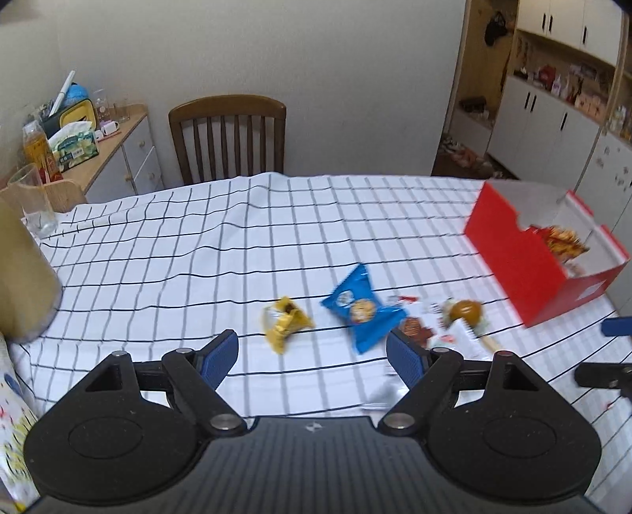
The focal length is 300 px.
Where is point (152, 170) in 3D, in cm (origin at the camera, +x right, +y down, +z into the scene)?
(-60.4, -35.3, 95.4)

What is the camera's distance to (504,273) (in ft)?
1.222

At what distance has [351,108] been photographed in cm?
108.7

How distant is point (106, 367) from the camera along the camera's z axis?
7.7 cm

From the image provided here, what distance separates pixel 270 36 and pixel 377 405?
3.650ft

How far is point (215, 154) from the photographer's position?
107.9 cm

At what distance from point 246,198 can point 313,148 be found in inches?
31.98

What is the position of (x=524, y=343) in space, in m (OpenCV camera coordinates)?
(0.285, 0.107, 0.313)

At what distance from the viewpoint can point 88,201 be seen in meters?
0.503

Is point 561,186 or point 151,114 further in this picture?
point 561,186

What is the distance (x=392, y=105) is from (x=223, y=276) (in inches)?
43.54

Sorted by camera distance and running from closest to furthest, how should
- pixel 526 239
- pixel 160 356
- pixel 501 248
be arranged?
pixel 160 356, pixel 526 239, pixel 501 248

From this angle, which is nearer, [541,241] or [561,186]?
[541,241]

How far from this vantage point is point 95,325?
0.994 ft

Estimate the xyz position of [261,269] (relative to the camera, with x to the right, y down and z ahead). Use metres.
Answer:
(-0.068, 0.007, 0.388)

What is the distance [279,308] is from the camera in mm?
294

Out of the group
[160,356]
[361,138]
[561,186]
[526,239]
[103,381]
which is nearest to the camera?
[103,381]

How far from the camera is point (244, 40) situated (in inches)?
31.55

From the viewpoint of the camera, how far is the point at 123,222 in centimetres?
44.3

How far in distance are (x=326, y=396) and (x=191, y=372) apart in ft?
0.729

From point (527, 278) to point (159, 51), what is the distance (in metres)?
1.211

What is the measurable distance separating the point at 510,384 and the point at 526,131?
2553 millimetres

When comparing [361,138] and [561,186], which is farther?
[561,186]
